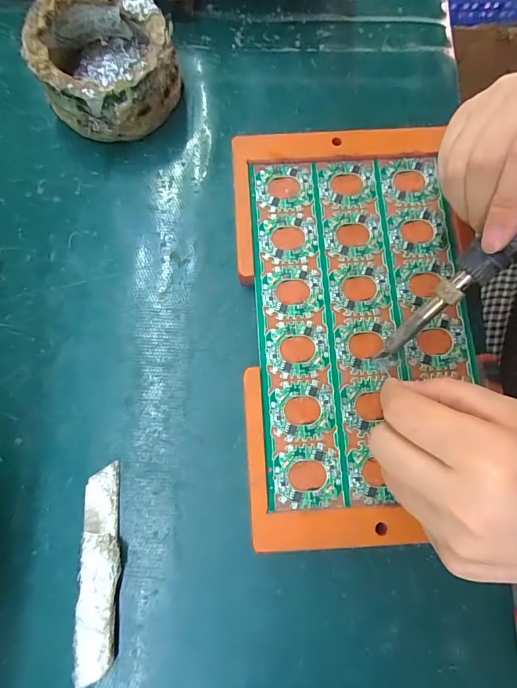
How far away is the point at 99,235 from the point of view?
24.7 centimetres

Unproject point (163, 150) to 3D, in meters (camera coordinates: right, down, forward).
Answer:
(-0.063, -0.128, 0.261)

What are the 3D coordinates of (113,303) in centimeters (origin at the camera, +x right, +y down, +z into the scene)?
(-8.7, -2.5, 23.8)

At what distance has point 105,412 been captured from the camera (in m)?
0.224

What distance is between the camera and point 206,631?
0.202m

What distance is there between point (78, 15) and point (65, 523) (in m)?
0.310

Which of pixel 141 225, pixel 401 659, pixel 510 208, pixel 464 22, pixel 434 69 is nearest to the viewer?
pixel 510 208

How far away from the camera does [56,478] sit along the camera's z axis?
0.217 metres

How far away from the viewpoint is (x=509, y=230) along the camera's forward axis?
169 mm

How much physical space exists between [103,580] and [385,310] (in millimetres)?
210

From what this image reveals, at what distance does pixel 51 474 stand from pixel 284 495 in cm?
12.8

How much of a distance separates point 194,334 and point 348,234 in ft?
0.366

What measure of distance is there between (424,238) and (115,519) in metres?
0.240

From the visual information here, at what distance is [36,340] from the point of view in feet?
0.763

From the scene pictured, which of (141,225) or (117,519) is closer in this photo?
(117,519)

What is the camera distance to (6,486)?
21.4cm

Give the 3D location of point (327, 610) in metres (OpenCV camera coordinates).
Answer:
(0.036, 0.138, 0.205)

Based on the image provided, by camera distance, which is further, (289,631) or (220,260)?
(220,260)

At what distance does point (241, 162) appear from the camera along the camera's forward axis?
0.244 metres

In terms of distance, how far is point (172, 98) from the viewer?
25.9 centimetres

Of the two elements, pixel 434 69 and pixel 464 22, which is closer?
pixel 434 69

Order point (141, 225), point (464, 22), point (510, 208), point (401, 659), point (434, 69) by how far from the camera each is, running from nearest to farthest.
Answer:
point (510, 208), point (401, 659), point (141, 225), point (434, 69), point (464, 22)

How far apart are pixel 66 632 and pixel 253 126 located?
0.316m
